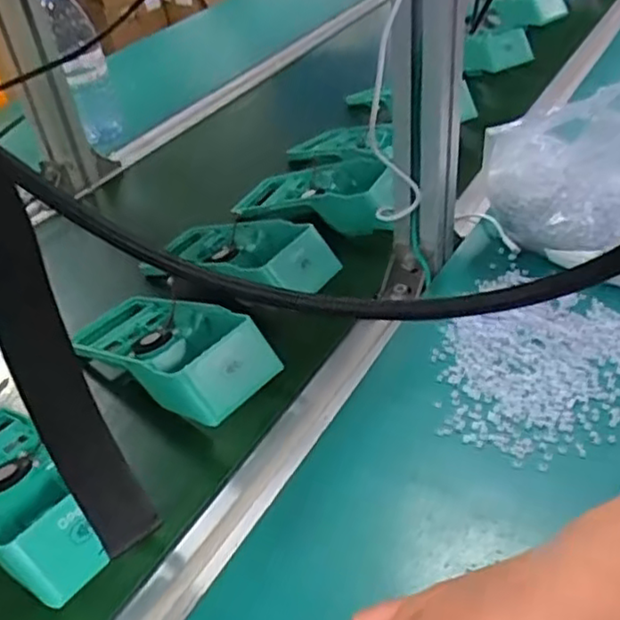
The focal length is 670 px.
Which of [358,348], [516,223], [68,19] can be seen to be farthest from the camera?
[68,19]

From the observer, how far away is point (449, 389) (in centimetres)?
48.9

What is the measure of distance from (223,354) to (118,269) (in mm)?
389

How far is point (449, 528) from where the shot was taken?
398 mm

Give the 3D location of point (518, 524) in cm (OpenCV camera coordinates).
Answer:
(12.7, 13.1, 39.6)

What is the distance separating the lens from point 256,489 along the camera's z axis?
432 mm

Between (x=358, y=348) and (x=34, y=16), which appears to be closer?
(x=358, y=348)

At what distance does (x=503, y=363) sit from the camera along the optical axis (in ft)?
1.650

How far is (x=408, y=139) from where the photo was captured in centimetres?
53.0

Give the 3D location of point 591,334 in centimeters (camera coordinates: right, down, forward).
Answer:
(22.1, 1.9, 51.9)

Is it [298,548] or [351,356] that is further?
[351,356]

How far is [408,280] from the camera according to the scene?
23.53 inches

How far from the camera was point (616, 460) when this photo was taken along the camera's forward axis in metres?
0.425

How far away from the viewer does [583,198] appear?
0.564 meters

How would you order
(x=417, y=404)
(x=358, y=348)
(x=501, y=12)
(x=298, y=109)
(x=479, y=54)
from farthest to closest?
(x=298, y=109), (x=501, y=12), (x=479, y=54), (x=358, y=348), (x=417, y=404)

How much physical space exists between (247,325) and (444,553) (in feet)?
0.702

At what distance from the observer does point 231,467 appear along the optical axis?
466 mm

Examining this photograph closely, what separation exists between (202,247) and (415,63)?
0.919 feet

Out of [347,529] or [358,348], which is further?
[358,348]

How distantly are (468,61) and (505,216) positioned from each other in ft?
1.504

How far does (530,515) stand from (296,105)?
1145mm

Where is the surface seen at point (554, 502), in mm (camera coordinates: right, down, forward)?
(153, 121, 407)

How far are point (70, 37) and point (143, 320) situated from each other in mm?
476
